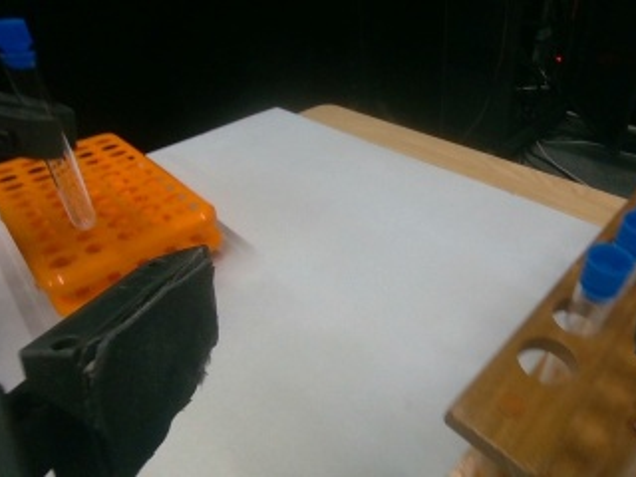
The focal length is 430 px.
Sorting the test tube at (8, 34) and the blue cap at (609, 267) by pixel x in descending order, which comes first, the test tube or the blue cap at (609, 267)?
The blue cap.
If the box drawn around the test tube is expanded until it covers the blue cap at (609, 267) too, which vertical edge of the box stays where it was, the right or left one?
Left.
